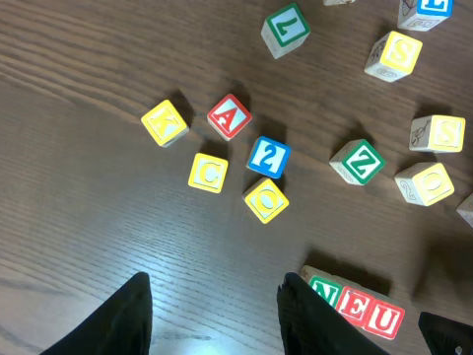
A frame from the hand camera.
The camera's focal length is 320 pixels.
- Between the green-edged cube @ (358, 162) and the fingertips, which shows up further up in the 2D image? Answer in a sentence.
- In the 2D image, the green-edged cube @ (358, 162) appears further up.
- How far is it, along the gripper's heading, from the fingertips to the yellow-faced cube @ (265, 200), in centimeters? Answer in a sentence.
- Along where the gripper points, the separation between its tips and the yellow-faced cube @ (265, 200) is 17.3 centimeters.
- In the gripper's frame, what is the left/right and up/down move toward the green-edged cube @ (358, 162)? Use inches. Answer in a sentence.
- In the end effector's frame, pointing the fingers straight at the green-edged cube @ (358, 162) calls for a shift of 5.0 inches right and 1.5 inches down.
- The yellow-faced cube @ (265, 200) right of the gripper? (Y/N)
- Y
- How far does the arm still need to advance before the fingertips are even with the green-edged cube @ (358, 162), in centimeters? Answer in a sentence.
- Depth-wise, along the approach, the green-edged cube @ (358, 162) lies in front of the fingers by 18.6 centimeters.
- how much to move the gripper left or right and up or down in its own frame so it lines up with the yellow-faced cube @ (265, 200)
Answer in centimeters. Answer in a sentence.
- To line the gripper up with the yellow-faced cube @ (265, 200) in its own frame, it should move 4.7 centimeters right and 7.0 centimeters down.
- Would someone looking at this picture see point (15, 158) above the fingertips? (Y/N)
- Y.
